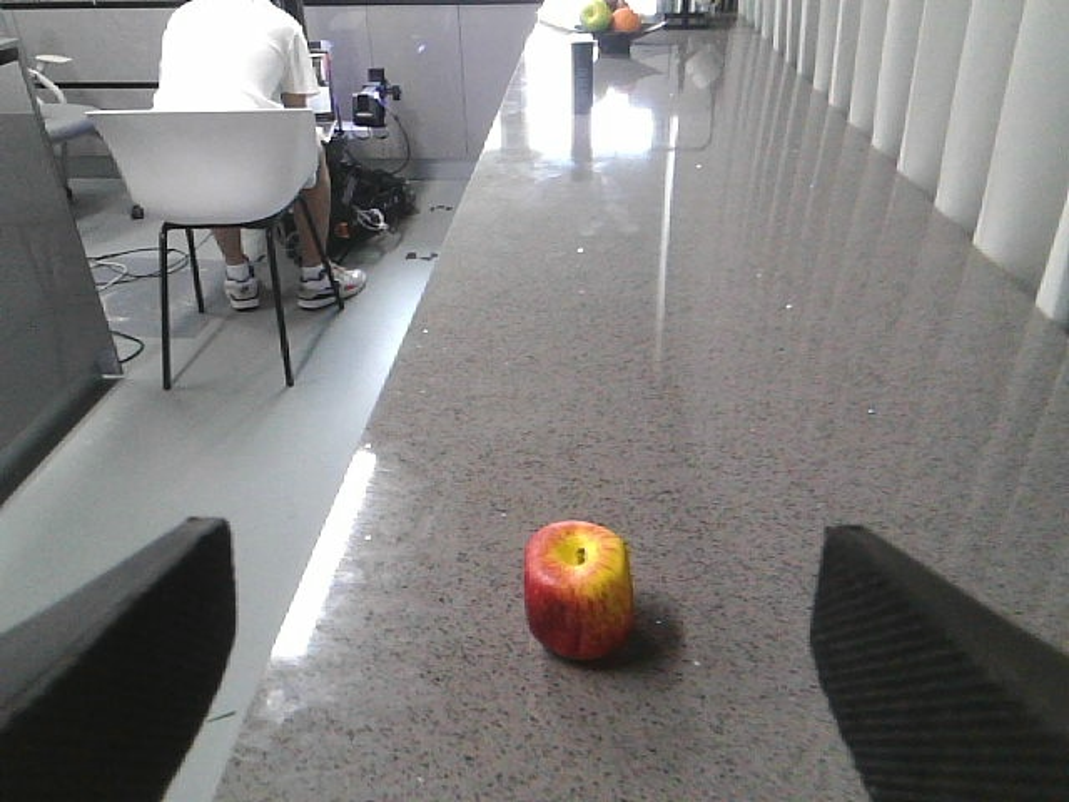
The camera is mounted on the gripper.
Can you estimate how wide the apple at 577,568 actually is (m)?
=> 0.061 meters
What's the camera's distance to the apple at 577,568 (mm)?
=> 468 millimeters
